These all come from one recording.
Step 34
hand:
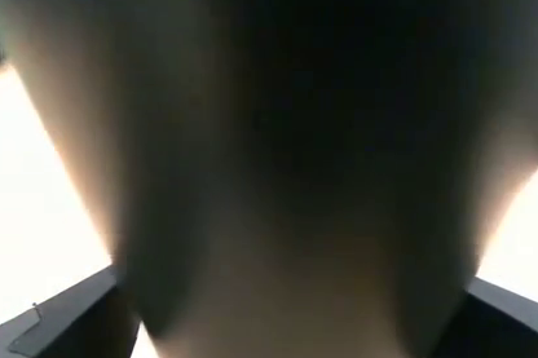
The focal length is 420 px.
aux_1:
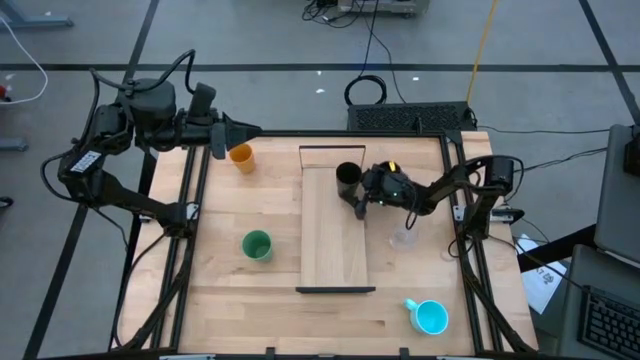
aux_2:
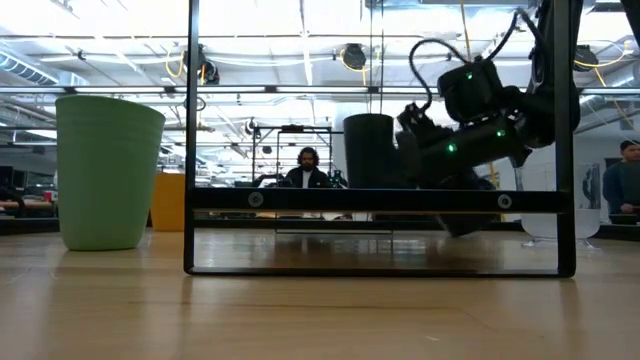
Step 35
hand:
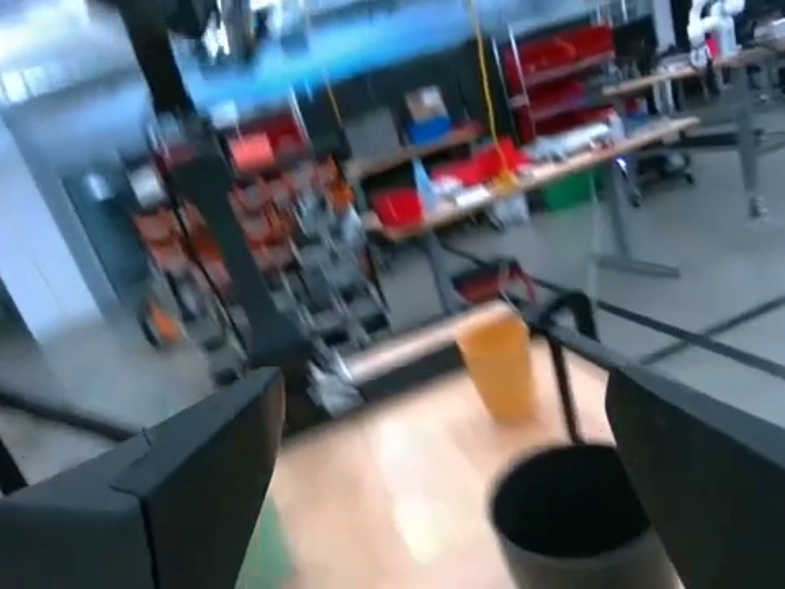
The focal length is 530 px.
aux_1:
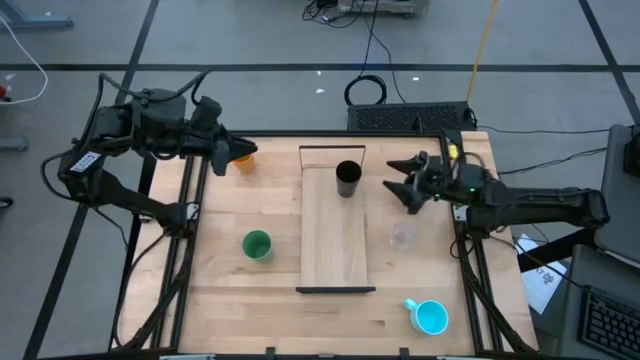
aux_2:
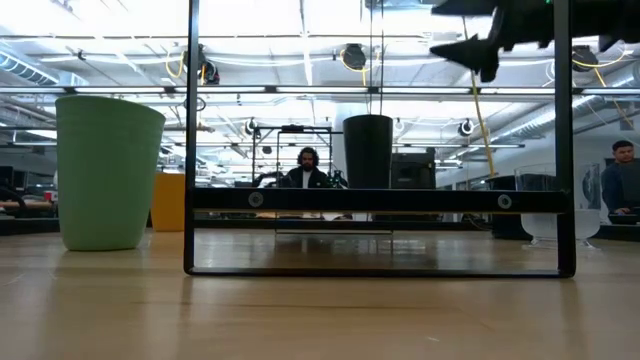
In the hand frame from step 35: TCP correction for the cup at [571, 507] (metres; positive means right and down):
+0.08, +0.13
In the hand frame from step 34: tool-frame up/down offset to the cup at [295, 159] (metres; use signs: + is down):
-0.04
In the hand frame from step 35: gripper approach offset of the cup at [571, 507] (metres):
0.11
